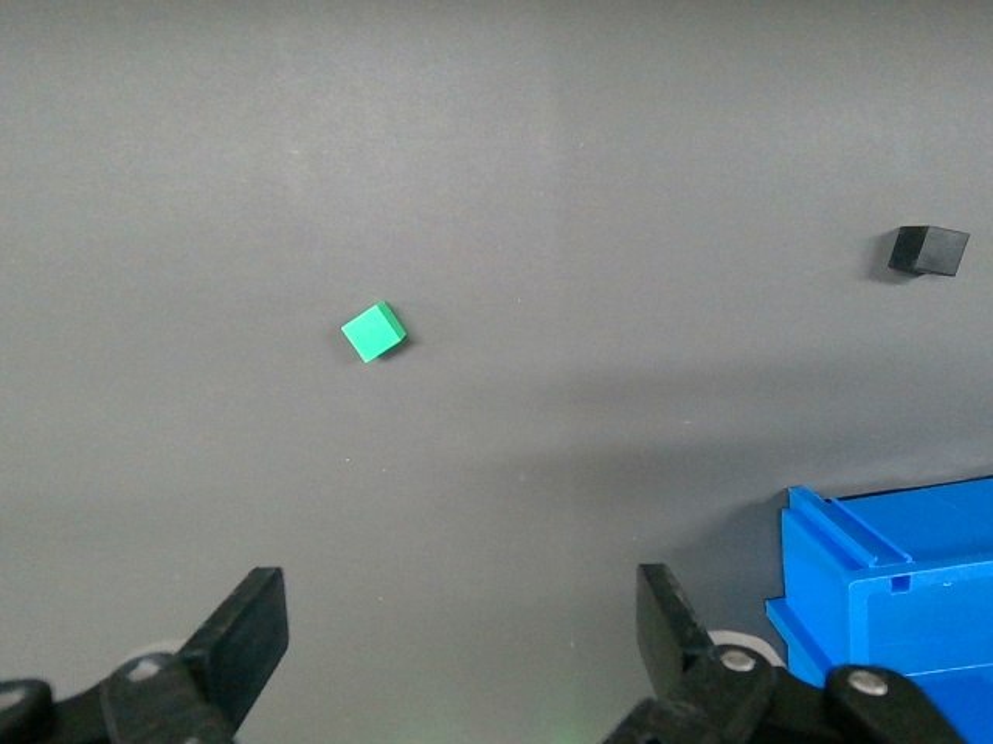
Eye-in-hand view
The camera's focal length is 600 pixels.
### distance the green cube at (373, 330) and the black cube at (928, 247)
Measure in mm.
My estimate is 448 mm.

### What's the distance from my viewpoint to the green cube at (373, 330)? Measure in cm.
I'd estimate 49.0 cm.

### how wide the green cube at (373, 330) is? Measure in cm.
About 4.2 cm across.

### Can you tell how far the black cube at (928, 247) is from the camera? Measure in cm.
Its depth is about 47.2 cm.

